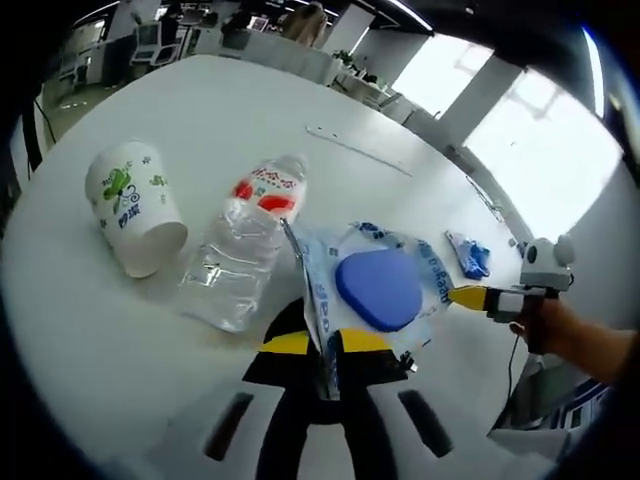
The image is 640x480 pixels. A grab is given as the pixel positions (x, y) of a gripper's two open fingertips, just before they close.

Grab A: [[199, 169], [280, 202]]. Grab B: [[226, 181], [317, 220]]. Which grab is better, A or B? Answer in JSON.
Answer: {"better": "B", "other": "finger_hits_object"}

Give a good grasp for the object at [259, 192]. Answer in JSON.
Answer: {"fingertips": [[222, 198], [300, 237]]}

